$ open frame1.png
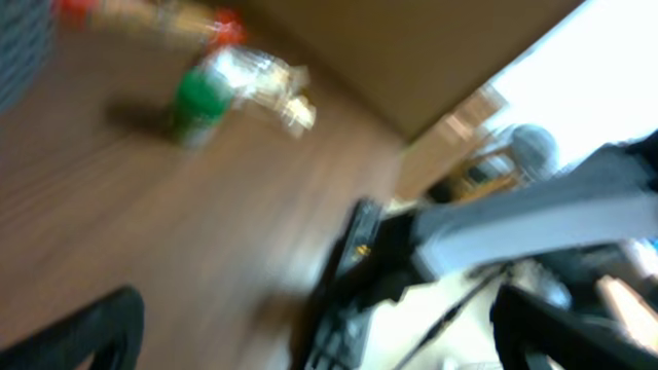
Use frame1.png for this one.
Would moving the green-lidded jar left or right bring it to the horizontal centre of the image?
Right.
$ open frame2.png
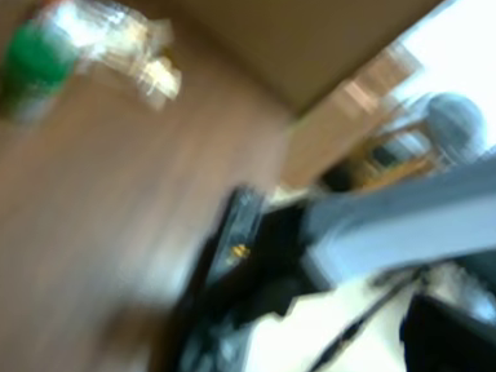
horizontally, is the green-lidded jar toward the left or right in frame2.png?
Left.
